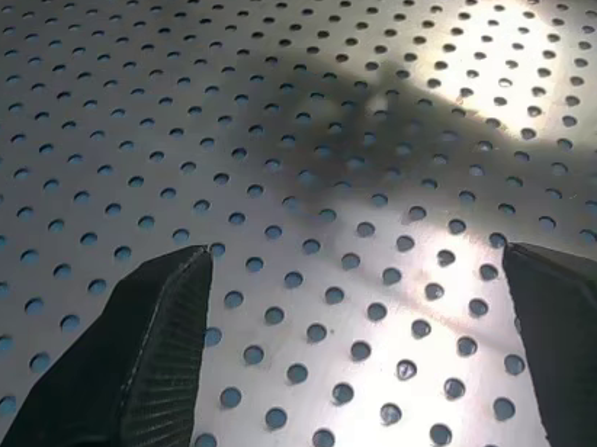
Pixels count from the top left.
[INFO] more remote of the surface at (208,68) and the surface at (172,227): surface at (208,68)
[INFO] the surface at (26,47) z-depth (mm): 276
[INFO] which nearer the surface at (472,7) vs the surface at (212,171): surface at (212,171)
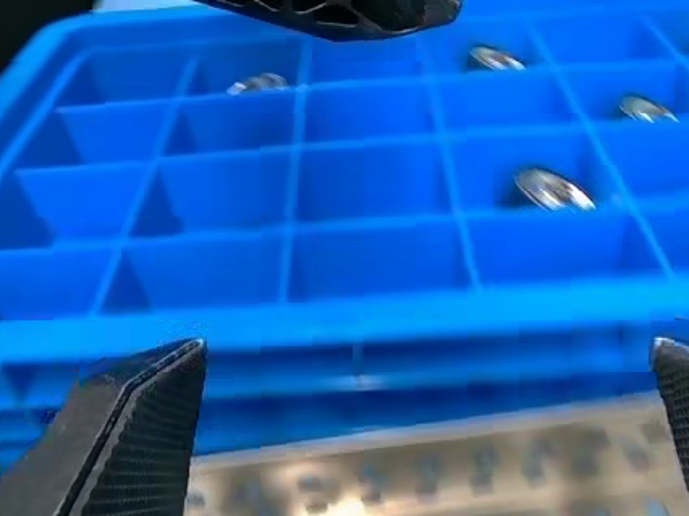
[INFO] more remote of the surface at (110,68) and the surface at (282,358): surface at (110,68)
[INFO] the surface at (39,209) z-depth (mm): 257
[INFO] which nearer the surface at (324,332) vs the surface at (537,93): surface at (324,332)
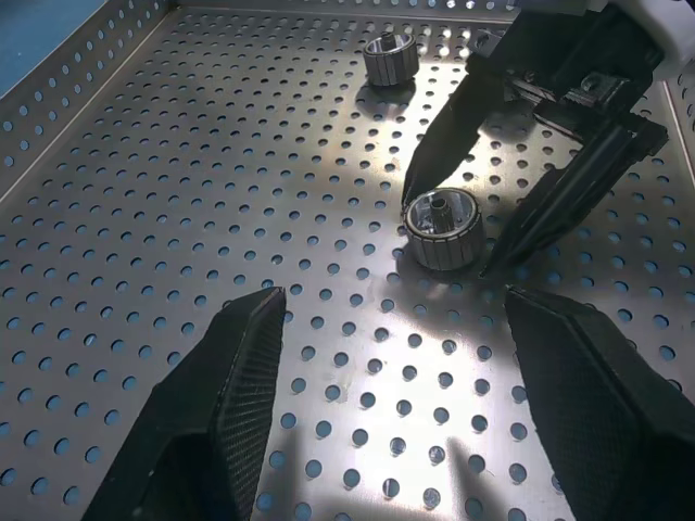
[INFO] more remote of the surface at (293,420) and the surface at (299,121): surface at (299,121)
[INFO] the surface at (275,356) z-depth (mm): 93
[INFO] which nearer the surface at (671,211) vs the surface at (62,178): surface at (671,211)
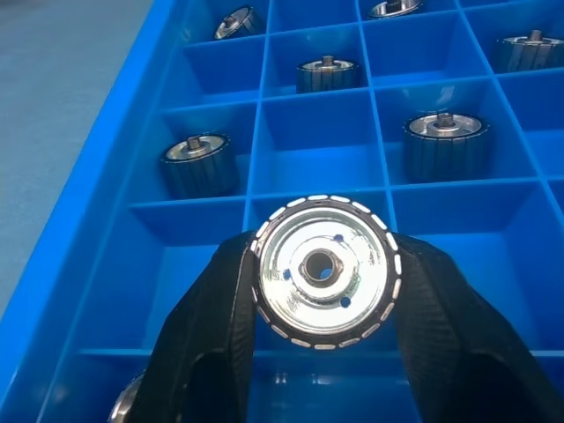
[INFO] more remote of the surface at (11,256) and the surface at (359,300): surface at (11,256)
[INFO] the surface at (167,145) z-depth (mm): 169
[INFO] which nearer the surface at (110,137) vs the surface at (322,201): surface at (322,201)
